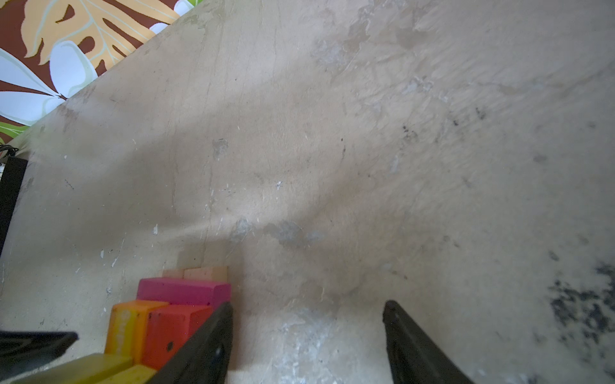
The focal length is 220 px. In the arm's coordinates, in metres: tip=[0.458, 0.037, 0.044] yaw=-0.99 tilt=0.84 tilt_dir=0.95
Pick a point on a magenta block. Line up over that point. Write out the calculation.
Magenta block: pixel (176, 291)
Where the gripper would land: (324, 302)
Error right in the image: about -0.080 m
Error up in the image: about 0.006 m
Image right, in the arm's axes = (cos(yaw), sin(yaw)) = (cos(-0.99), sin(-0.99)) = (0.549, -0.836)
Image up, in the arm's axes = (-sin(yaw), cos(yaw)) = (0.836, 0.549)
Move = error right * image right + error up * image up = -0.080 * (0.549, -0.836) + 0.006 * (0.836, 0.549) = (-0.039, 0.070) m
New position = tip + move = (0.458, 0.037) + (-0.039, 0.070) = (0.419, 0.107) m
Length of the move = sqrt((-0.039)^2 + 0.070^2) = 0.080 m
Lined up before the move (within 0.02 m)? 0.080 >= 0.02, so no
